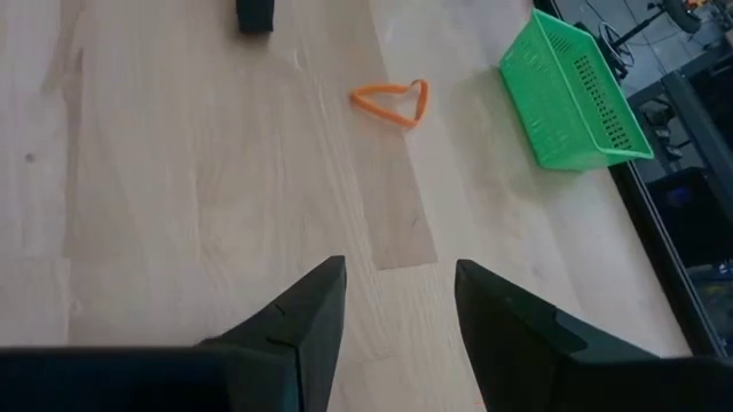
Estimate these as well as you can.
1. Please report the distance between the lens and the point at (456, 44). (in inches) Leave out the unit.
14.2
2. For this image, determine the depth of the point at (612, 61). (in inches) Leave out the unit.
132.0
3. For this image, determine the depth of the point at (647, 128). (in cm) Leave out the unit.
265.4
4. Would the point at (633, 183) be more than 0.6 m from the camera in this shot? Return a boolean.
false
